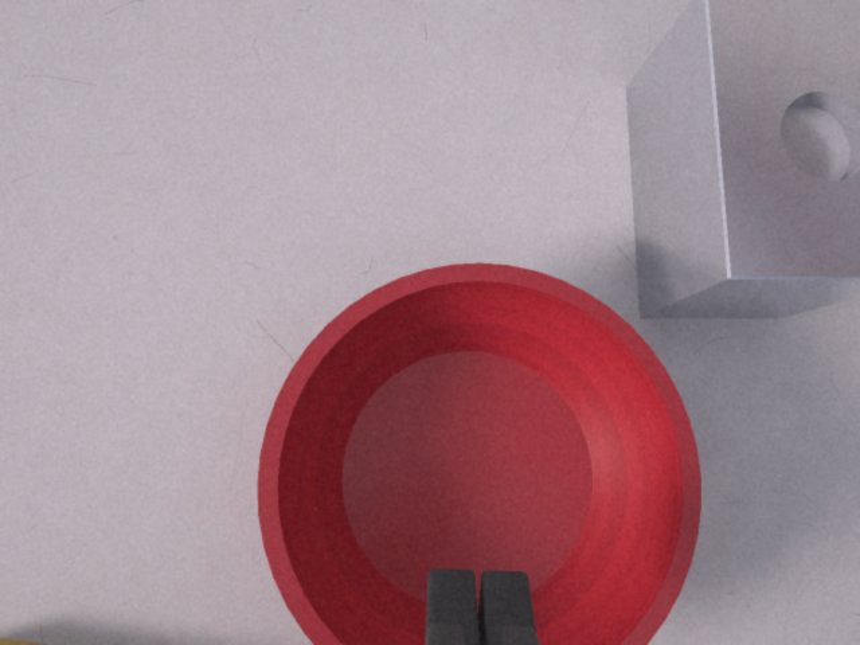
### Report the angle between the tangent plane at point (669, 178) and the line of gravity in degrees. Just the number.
0

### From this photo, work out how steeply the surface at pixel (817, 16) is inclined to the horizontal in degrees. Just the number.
0

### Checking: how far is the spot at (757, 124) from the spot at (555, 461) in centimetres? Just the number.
8

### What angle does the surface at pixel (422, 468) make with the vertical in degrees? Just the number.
90

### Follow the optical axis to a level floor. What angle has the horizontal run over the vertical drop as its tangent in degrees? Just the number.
11

